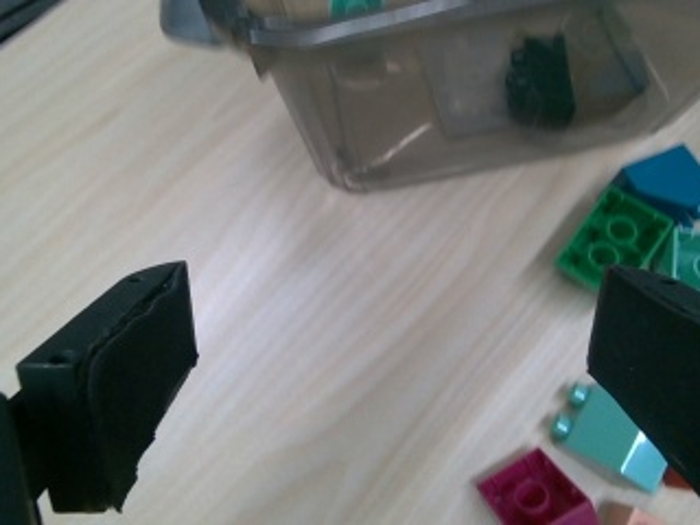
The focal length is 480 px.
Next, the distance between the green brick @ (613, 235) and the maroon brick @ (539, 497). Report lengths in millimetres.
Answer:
Looks like 123 millimetres.
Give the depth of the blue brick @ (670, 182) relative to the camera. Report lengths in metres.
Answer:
Close to 0.212 metres.
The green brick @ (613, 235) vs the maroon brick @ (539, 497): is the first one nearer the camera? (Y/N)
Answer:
N
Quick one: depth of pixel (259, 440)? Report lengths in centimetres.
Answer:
It's roughly 22.0 centimetres from the lens.
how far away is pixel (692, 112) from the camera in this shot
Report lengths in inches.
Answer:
Its depth is about 10.1 inches.
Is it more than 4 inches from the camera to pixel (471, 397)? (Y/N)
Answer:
Y
